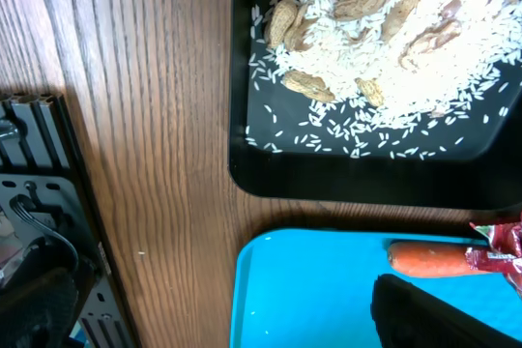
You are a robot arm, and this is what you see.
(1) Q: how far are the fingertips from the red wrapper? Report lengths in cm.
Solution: 24.1 centimeters
